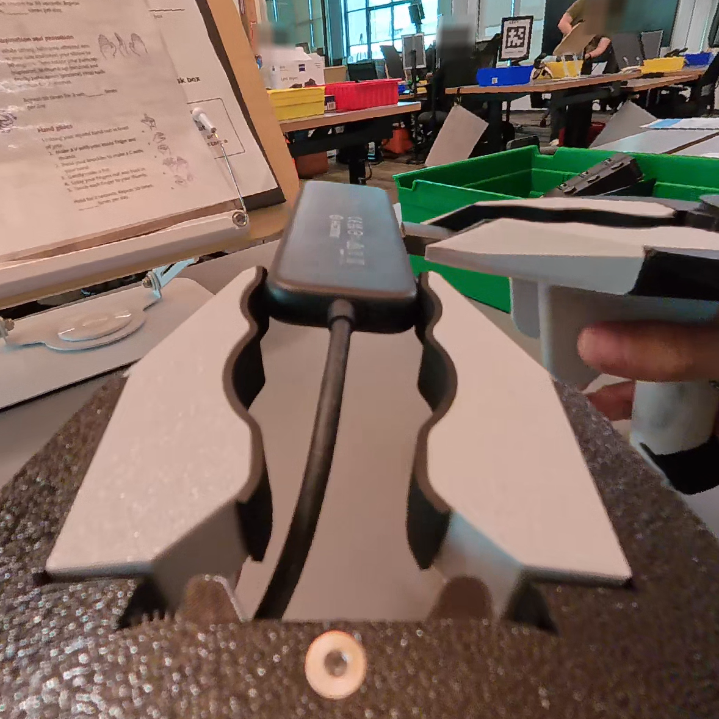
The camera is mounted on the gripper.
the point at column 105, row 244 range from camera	30 centimeters
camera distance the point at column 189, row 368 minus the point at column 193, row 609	4 centimeters
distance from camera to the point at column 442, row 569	8 centimeters
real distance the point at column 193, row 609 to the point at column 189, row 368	5 centimeters
